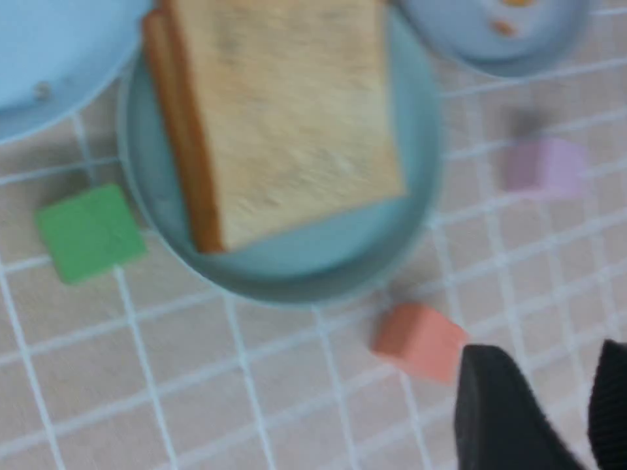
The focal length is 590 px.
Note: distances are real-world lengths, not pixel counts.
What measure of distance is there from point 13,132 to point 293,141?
0.12 m

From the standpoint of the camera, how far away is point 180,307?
298 mm

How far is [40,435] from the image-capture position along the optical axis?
0.27m

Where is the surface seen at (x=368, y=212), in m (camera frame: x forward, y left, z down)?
(0.348, -0.032, -0.013)

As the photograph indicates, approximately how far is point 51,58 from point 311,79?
11.6 cm

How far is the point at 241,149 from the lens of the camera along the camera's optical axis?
256 mm

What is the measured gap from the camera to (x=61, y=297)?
27.3 centimetres

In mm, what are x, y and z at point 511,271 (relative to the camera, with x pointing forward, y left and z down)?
(401, -135, 25)

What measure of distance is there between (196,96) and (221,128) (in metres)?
0.02

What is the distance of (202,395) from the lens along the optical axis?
0.989 feet

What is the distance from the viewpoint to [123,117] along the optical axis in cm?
26.4

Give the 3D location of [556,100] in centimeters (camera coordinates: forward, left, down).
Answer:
(42.4, -17.5, -9.7)

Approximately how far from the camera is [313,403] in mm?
329

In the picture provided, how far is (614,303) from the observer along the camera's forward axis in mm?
448

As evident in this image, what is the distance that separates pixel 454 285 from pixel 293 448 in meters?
0.14

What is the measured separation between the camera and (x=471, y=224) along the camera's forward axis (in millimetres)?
386

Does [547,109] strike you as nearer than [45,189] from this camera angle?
No

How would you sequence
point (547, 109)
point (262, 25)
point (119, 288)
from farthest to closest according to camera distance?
point (547, 109) > point (119, 288) > point (262, 25)

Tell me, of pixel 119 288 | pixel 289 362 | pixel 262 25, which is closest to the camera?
pixel 262 25

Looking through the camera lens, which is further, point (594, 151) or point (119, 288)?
point (594, 151)

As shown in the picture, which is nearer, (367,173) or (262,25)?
(262,25)

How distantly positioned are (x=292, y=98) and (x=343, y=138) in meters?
0.04

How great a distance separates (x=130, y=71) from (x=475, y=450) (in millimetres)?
230
